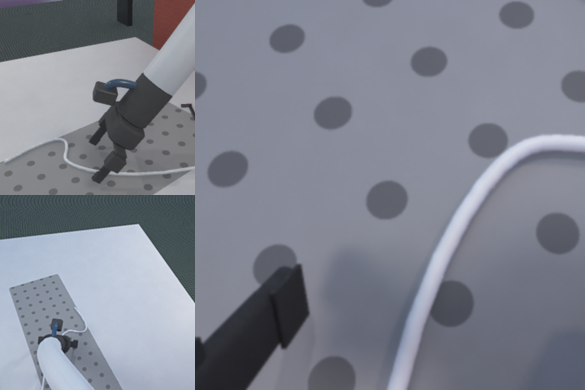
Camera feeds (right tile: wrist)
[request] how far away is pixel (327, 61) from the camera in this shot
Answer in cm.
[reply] Its depth is about 18.2 cm.
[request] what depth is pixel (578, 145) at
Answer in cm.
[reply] Around 13.7 cm.
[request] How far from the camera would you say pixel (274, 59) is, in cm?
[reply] Looks like 18.8 cm.
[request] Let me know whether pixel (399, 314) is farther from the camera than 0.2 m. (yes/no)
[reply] no
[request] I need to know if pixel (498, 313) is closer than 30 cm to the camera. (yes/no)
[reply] yes
